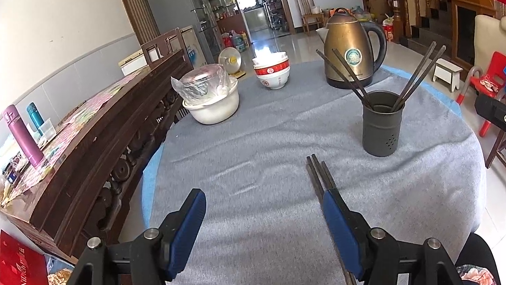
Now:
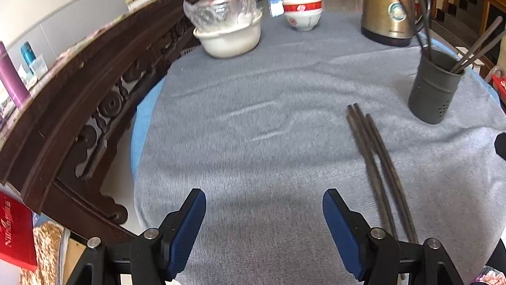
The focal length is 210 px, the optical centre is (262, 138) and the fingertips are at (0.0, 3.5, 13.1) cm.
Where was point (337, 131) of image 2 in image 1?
[298, 180]
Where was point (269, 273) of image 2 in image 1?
out of view
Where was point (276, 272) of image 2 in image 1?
out of view
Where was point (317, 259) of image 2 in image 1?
[283, 275]
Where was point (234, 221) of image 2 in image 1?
[224, 253]
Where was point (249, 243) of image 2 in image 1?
[234, 267]
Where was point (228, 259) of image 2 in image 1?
[220, 279]
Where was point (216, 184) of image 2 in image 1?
[209, 229]
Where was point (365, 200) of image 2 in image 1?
[320, 230]
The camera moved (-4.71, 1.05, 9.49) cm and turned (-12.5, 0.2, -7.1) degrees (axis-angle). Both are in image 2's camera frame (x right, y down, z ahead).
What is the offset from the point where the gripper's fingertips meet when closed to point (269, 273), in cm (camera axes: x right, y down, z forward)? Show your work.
Same point in image 1: out of view, so can't triangulate
Depth by eye ≈ 17.3 cm
Right of the camera ≈ 0.7 cm
Down from the camera ≈ 13.1 cm
From the fingertips = (right, down, depth) − fingertips = (0.7, 13.1, 17.3) − (0.0, 3.5, 13.1) = (0.7, 9.6, 4.2) cm
Between the fingers? no
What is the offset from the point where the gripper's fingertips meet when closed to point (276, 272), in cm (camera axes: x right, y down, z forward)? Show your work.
Same point in image 1: out of view, so can't triangulate
Depth by eye ≈ 17.3 cm
Right of the camera ≈ 1.3 cm
Down from the camera ≈ 13.0 cm
From the fingertips = (right, down, depth) − fingertips = (1.3, 13.0, 17.3) − (0.0, 3.5, 13.1) = (1.3, 9.5, 4.2) cm
Between the fingers? no
